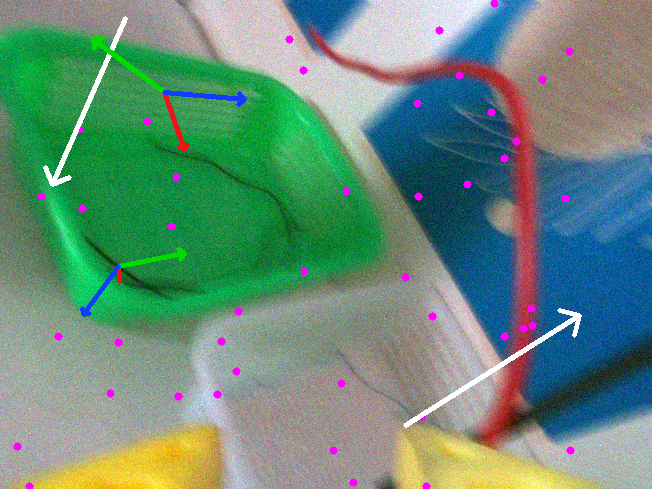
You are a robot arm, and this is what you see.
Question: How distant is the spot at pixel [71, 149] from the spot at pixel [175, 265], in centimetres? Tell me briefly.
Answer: roughly 14.7 cm

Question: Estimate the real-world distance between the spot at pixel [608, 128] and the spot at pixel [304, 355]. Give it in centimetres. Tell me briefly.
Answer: Roughly 35.9 cm.

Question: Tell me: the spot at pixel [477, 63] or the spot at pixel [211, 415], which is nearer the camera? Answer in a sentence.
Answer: The spot at pixel [211, 415] is in front.

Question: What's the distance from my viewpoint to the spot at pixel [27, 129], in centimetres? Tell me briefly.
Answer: Maybe 34.1 cm.

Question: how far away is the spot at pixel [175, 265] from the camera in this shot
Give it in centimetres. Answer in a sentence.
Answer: Its depth is about 48.2 cm.

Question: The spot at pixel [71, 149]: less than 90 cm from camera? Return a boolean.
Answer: true

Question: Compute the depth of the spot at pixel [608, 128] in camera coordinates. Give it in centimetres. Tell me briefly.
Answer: Approximately 48.3 cm.

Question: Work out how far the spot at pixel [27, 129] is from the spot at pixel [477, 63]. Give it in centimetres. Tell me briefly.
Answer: 43.1 cm or so.

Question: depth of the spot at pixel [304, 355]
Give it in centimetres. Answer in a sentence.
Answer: The depth is 49.7 cm.

